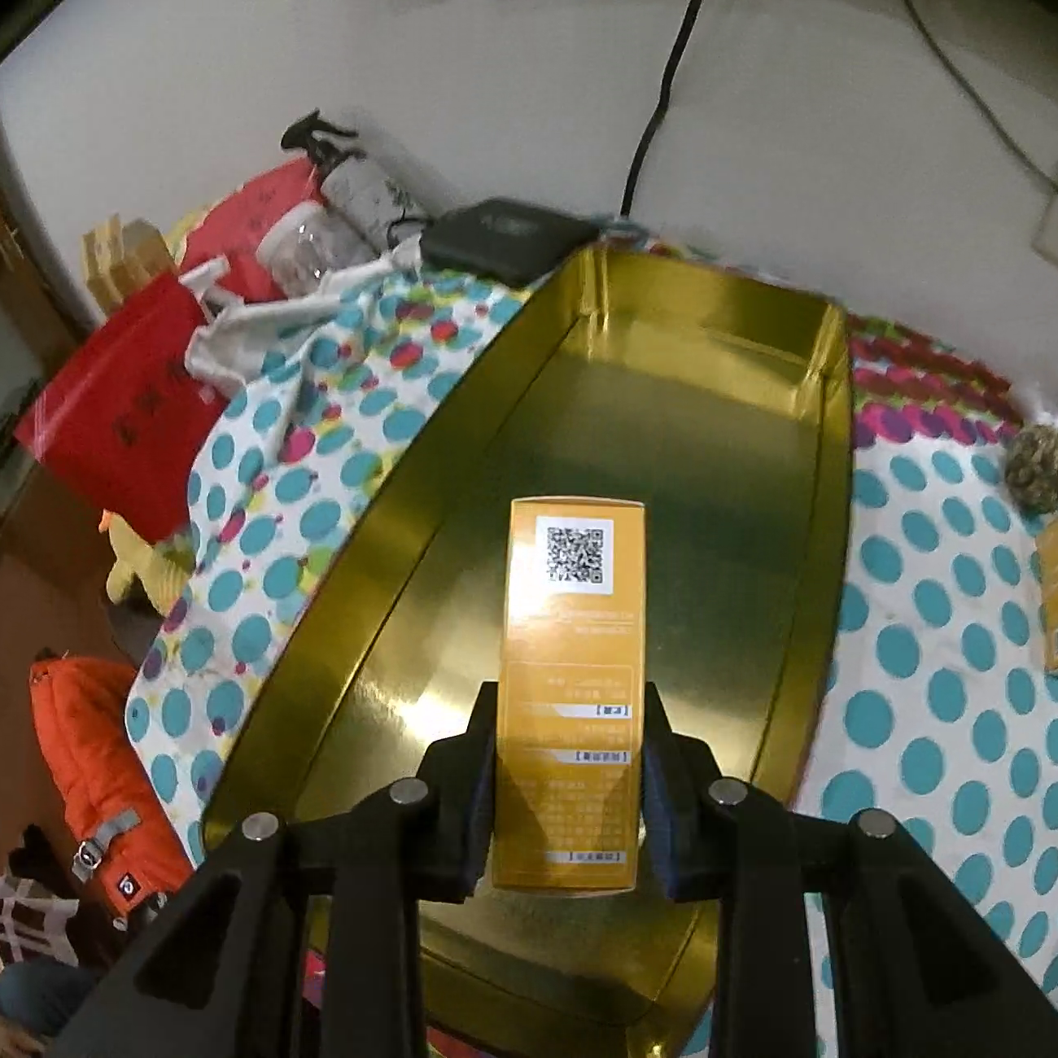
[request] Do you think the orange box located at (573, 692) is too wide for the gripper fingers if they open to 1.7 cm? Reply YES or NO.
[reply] YES
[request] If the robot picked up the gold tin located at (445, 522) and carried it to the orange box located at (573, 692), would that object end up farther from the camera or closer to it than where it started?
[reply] closer
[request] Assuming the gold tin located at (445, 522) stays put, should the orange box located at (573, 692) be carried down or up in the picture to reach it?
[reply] up
